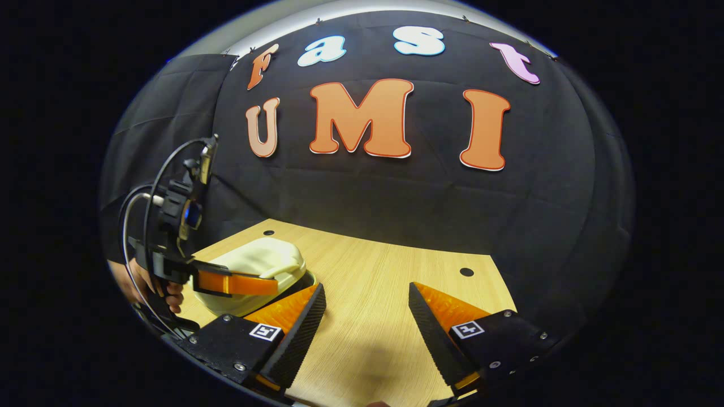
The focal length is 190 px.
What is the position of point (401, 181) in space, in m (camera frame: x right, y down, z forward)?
(0.118, -0.097, 0.561)

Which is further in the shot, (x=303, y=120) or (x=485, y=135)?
(x=303, y=120)

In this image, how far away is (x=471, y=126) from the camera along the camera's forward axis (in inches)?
16.49

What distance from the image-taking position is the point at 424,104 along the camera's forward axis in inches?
17.20

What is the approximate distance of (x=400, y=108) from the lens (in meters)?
0.462

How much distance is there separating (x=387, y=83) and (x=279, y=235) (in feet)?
2.521

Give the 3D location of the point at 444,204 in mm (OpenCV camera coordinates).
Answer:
(258, -17, 546)

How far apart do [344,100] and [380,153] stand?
245 millimetres

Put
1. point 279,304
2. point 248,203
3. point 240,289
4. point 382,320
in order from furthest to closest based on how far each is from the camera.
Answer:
point 248,203 > point 382,320 > point 240,289 > point 279,304

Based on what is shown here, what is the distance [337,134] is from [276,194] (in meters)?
0.418

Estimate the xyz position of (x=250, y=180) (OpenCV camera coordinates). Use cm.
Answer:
(-56.6, -16.0, 77.0)

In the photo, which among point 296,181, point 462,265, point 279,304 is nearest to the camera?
point 279,304

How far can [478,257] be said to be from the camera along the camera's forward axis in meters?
0.570

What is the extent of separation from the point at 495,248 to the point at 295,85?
1058 mm

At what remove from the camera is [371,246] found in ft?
2.197

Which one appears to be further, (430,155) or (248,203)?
(248,203)

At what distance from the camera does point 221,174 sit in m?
0.807

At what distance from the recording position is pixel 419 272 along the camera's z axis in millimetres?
526

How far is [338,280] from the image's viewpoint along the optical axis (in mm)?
490

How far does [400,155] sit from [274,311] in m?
0.533

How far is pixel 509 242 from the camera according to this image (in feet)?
1.676

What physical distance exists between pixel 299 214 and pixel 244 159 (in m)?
0.444

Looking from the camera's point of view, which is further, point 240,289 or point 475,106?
point 475,106
